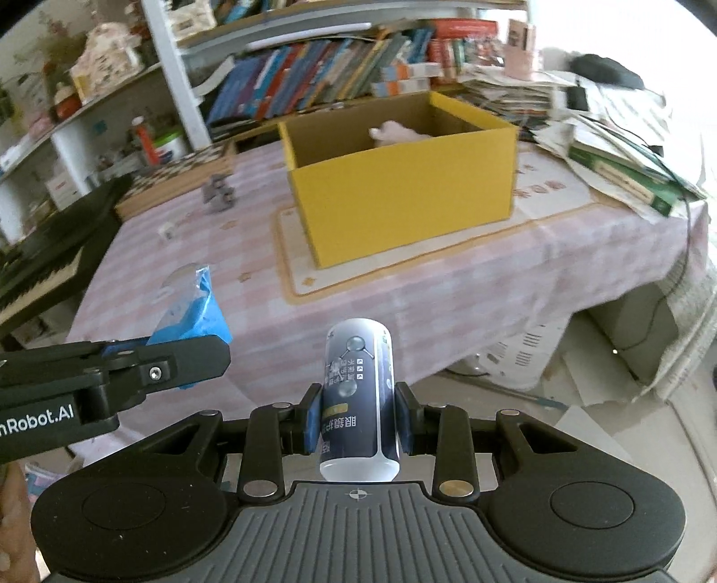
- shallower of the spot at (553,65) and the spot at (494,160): the spot at (494,160)
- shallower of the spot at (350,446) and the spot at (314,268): the spot at (350,446)
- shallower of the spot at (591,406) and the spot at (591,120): the spot at (591,120)
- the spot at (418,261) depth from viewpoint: 33.6 cm
